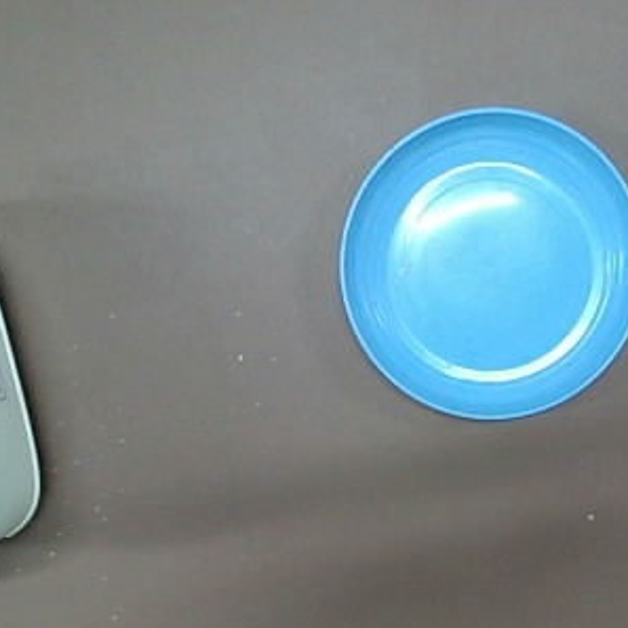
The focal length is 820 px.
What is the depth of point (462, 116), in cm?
51.4
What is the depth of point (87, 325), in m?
0.556
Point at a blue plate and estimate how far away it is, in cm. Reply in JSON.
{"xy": [492, 249], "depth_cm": 54.2}
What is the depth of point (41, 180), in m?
0.538
